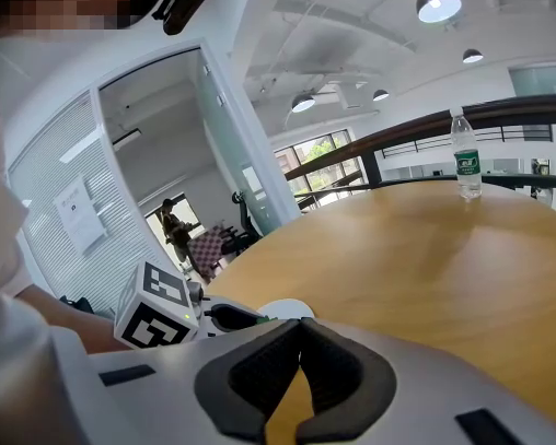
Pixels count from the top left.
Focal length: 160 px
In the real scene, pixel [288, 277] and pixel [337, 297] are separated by 6 in, point to point.
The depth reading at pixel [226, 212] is 155 in.
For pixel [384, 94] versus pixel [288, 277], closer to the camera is pixel [288, 277].
